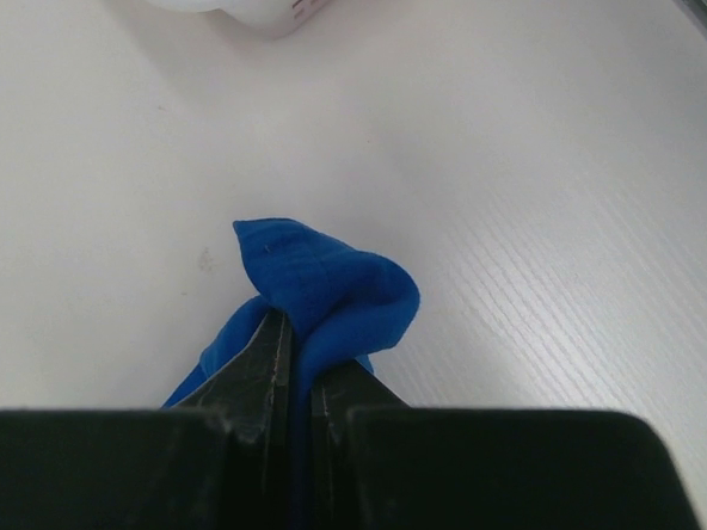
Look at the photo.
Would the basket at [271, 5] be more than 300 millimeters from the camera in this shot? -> no
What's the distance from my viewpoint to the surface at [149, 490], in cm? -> about 3.0 centimeters
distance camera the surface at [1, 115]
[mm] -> about 298 millimeters
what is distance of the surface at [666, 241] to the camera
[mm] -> about 252 millimeters
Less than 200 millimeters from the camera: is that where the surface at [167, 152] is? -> no
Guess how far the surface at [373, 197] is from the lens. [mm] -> about 268 millimeters
